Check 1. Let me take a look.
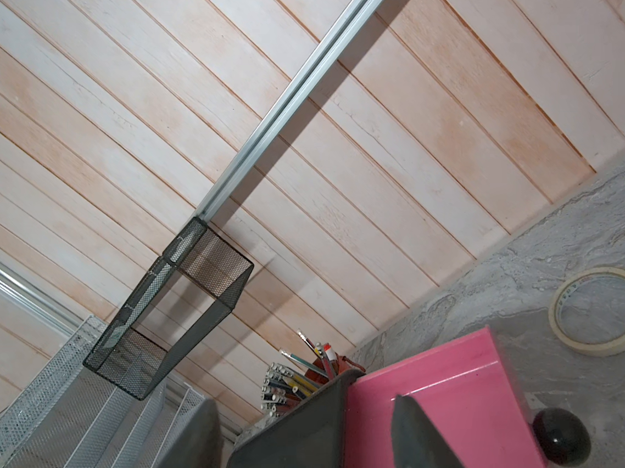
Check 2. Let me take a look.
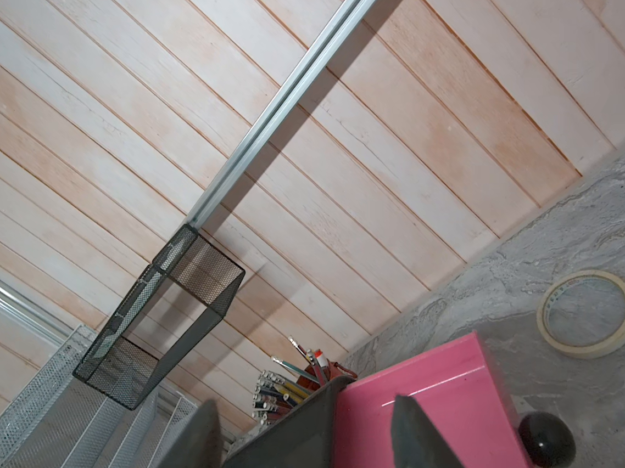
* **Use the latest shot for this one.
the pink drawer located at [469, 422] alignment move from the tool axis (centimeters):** right: 12.1, down: 17.6
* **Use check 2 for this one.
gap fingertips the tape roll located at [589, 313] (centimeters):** 41.7
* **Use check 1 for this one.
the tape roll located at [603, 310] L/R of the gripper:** right
